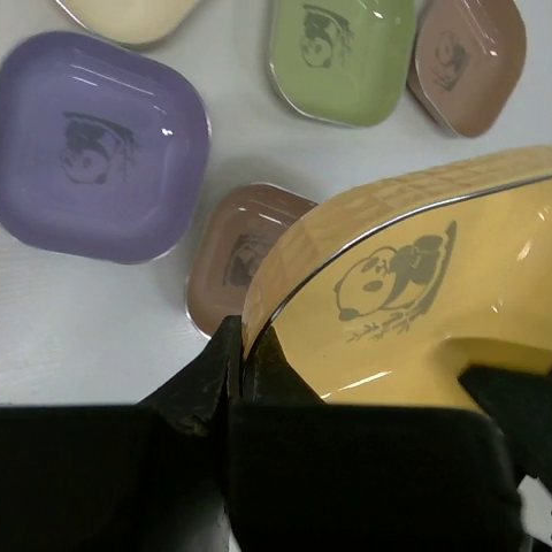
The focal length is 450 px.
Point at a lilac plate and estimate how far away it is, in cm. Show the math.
Location: (92, 166)
Edge pixels: (77, 255), (114, 46)
Apparent span = √((114 - 77)² + (255 - 46)²) = 212 px
Real span ≈ 14.3 cm
Distance = focal length · real span / apparent span = 450 · 14.3 / 212 = 30.4 cm
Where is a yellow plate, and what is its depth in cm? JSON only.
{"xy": [401, 282], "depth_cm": 17.2}
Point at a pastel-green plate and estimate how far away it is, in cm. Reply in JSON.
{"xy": [340, 52], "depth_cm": 41.1}
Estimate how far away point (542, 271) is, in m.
0.179
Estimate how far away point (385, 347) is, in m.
0.195
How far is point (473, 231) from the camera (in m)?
0.166
